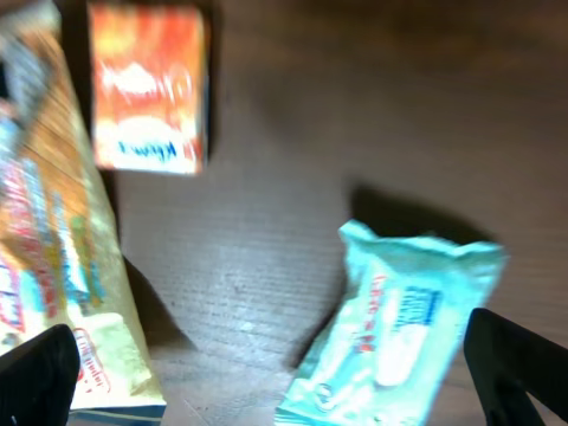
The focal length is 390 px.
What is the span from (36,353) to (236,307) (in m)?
0.152

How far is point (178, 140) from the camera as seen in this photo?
0.176 m

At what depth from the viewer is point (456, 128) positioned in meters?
0.194

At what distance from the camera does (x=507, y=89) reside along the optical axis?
0.618ft

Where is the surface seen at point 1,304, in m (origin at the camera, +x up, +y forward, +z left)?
(-0.048, 0.190, 0.147)

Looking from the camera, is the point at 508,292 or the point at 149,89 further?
the point at 508,292

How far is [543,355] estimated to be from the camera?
0.074 metres

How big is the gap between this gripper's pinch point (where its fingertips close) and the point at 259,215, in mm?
120

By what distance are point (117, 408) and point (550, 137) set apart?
0.258 metres

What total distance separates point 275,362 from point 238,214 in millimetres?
92

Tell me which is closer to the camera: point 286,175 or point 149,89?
point 149,89

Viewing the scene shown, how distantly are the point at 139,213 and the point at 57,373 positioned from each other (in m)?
0.145

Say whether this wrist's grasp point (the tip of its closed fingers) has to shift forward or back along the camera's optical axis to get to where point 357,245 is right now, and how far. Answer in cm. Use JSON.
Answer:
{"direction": "forward", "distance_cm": 8.8}

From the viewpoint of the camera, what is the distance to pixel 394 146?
19.7 cm

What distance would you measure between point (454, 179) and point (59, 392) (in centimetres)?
18.8

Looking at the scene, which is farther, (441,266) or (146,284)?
(146,284)

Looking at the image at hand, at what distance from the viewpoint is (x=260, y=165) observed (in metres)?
0.204

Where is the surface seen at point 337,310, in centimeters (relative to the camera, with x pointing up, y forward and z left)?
(-5.1, 20.3, -2.8)

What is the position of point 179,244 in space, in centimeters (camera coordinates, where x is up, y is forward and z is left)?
(-1.8, 21.6, 6.0)

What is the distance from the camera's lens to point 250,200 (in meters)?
0.208

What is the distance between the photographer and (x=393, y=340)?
18.5cm

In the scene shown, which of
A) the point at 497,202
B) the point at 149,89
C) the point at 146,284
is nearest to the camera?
the point at 149,89

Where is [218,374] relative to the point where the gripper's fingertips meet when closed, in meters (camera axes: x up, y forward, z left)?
(-0.064, 0.138, 0.034)

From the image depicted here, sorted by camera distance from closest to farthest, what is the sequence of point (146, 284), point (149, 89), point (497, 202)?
point (149, 89) → point (497, 202) → point (146, 284)

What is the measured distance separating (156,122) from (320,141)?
0.081m

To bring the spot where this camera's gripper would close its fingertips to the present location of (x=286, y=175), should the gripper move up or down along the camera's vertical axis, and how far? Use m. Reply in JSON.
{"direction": "up", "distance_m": 0.054}

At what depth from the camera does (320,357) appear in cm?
20.1
